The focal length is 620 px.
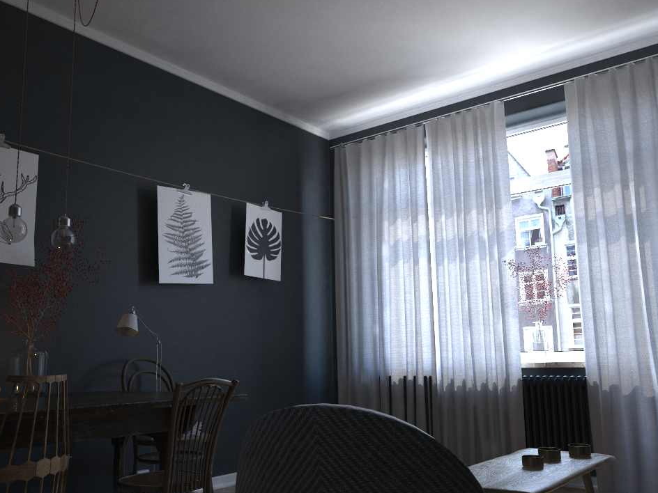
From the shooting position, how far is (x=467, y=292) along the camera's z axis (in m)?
4.58

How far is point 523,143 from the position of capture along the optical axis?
492 cm

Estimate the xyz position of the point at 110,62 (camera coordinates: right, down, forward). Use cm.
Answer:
(-144, -121, 410)

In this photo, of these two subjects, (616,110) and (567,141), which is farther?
(567,141)

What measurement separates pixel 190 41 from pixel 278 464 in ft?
12.1

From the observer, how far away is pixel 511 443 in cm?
422

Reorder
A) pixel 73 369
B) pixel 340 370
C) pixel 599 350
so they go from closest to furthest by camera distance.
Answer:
pixel 73 369, pixel 599 350, pixel 340 370

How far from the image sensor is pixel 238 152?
4927 millimetres

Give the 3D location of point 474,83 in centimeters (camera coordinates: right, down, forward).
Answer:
(114, -128, 487)

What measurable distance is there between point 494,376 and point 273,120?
9.07 feet

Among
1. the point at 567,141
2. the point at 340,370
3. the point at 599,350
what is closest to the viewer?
the point at 599,350

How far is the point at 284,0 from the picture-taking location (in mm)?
3713

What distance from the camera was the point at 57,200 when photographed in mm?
3680

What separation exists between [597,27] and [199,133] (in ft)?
9.32

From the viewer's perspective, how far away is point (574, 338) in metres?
4.48

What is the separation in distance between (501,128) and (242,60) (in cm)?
196

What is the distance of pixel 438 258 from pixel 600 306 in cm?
124

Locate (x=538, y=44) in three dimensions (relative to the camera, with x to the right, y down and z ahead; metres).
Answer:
(1.44, -1.39, 4.29)

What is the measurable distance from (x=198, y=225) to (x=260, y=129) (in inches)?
47.0

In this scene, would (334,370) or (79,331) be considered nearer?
(79,331)

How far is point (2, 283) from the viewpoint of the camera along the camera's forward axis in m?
3.36

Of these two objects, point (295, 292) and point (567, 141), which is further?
point (295, 292)

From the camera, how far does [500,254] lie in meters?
4.46
